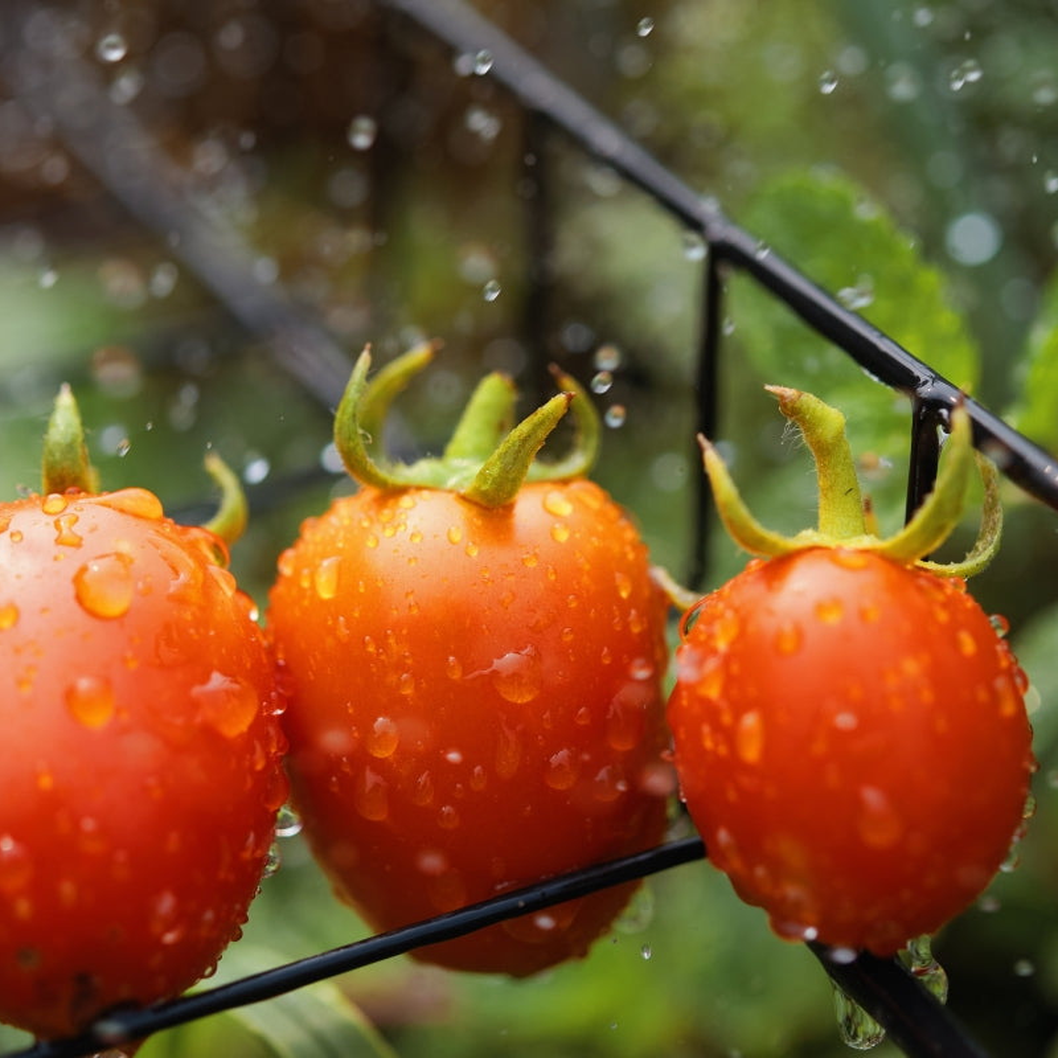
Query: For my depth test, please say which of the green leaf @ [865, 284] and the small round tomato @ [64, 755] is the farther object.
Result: It's the green leaf.
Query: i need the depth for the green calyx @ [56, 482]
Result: Somewhere near 5.5 in.
